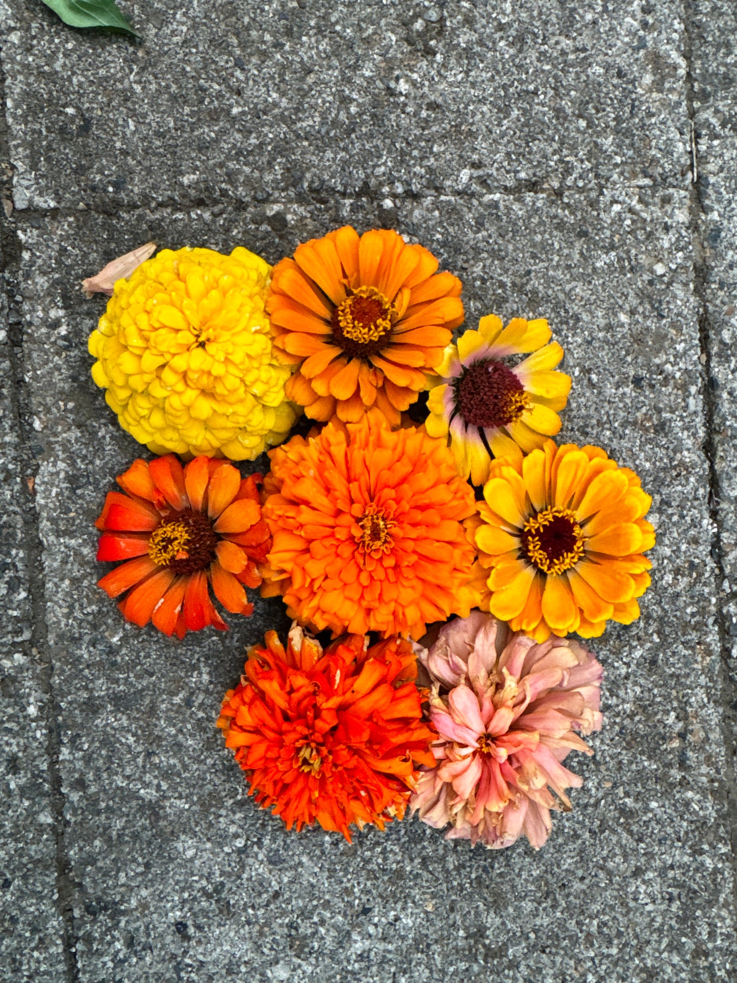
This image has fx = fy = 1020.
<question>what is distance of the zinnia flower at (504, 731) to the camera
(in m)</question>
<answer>0.372 meters</answer>
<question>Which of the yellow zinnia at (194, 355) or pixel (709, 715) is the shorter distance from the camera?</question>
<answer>the yellow zinnia at (194, 355)</answer>
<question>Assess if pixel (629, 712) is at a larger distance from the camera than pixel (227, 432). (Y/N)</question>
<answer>Y</answer>
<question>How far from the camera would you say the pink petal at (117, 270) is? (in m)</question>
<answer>0.396 meters</answer>
